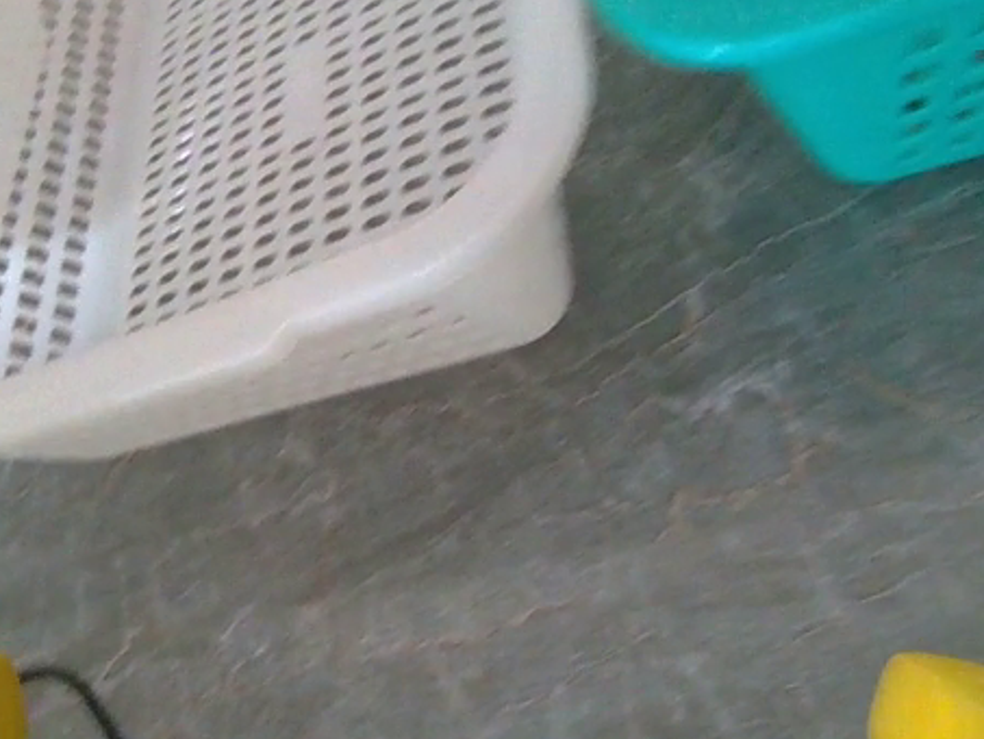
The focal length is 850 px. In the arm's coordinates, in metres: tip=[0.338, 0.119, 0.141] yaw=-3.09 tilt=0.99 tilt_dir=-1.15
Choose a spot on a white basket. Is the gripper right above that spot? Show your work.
White basket: pixel (179, 146)
Where the gripper would land: (713, 735)
Gap right in the picture ≈ -0.190 m
Gap up in the picture ≈ 0.234 m
Picture right, in the arm's axes = (cos(yaw), sin(yaw)) = (cos(-3.09), sin(-3.09)) = (-0.999, -0.052)
Picture up, in the arm's axes = (-sin(yaw), cos(yaw)) = (0.052, -0.999)
Move = gap right * picture right + gap up * picture up = -0.190 * (-0.999, -0.052) + 0.234 * (0.052, -0.999) = (0.202, -0.224) m
New position = tip + move = (0.338, 0.119) + (0.202, -0.224) = (0.540, -0.105) m
Length of the move = sqrt(0.202^2 + (-0.224)^2) = 0.302 m
Lined up (within 0.02 m)? 0.302 >= 0.02, so no
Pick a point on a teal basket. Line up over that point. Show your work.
Teal basket: pixel (926, 11)
Where the gripper would land: (713, 735)
Gap right in the picture ≈ 0.067 m
Gap up in the picture ≈ 0.090 m
Picture right, in the arm's axes = (cos(yaw), sin(yaw)) = (cos(-3.09), sin(-3.09)) = (-0.999, -0.052)
Picture up, in the arm's axes = (-sin(yaw), cos(yaw)) = (0.052, -0.999)
Move = gap right * picture right + gap up * picture up = 0.067 * (-0.999, -0.052) + 0.090 * (0.052, -0.999) = (-0.062, -0.093) m
New position = tip + move = (0.338, 0.119) + (-0.062, -0.093) = (0.276, 0.026) m
Length of the move = sqrt((-0.062)^2 + (-0.093)^2) = 0.112 m
Lined up to begin with (within 0.02 m)? 0.112 >= 0.02, so no
